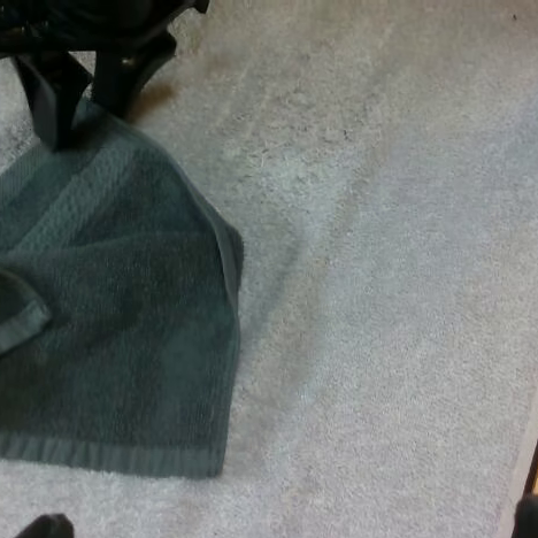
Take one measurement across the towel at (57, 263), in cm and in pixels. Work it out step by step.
True size ≈ 15.0 cm
Opposite edges: (50, 462), (62, 153)
Size in the image = sqrt((62 - 50)^2 + (462 - 153)^2) = 309 px
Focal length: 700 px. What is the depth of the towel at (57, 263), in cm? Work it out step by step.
Distance from the camera = focal length * true size / size in the image = 700 * 15.0 / 309 = 34.0 cm
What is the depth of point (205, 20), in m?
0.396
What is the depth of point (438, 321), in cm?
32.7
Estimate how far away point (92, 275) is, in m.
0.323
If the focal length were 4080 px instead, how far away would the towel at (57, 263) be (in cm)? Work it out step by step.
Distance from the camera = focal length * true size / size in the image = 4080 * 15.0 / 309 = 198.1 cm
